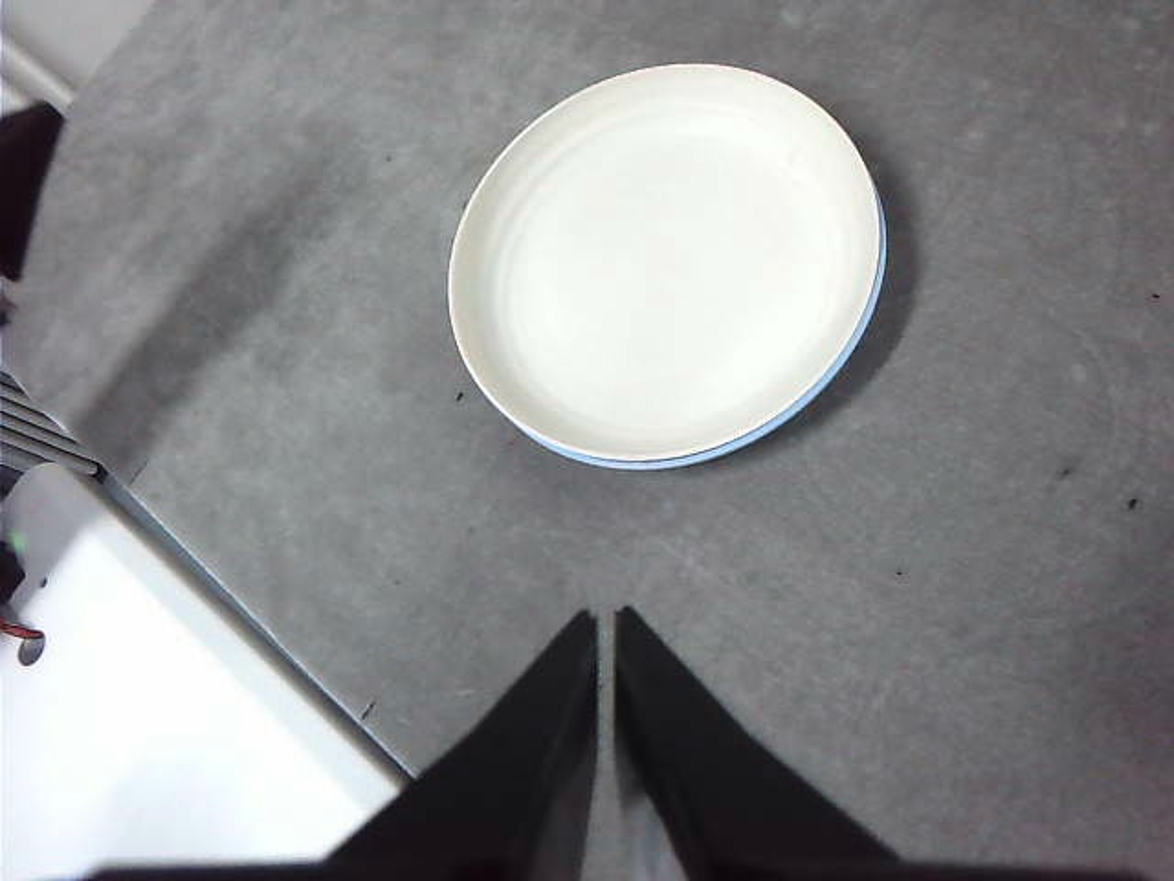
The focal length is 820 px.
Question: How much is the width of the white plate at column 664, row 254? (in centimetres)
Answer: The white plate at column 664, row 254: about 20.0 cm.

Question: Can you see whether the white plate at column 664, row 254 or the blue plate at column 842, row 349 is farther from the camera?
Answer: Farther: the white plate

